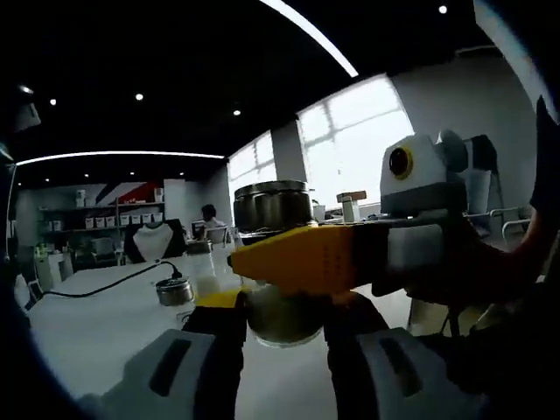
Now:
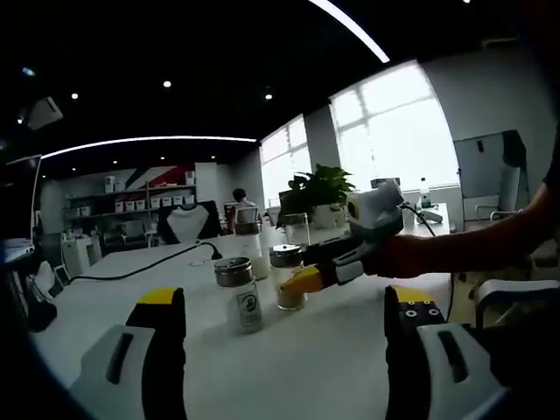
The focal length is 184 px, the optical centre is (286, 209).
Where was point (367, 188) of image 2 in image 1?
[332, 203]
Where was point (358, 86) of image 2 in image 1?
[326, 101]
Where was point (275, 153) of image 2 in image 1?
[242, 170]
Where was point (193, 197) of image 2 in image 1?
[162, 215]
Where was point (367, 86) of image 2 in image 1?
[334, 101]
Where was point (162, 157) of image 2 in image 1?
[131, 173]
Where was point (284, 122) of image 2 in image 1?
[252, 139]
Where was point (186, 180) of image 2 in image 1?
[155, 197]
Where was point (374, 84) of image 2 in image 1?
[342, 99]
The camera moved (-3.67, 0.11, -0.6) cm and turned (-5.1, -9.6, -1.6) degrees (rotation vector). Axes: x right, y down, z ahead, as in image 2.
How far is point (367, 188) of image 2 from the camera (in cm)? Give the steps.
Same point in image 1: (332, 203)
Lens distortion: too large to triangulate
Depth ≈ 241.8 cm
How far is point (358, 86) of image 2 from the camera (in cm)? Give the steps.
Same point in image 1: (326, 101)
Lens distortion: too large to triangulate
Depth ≈ 223.9 cm
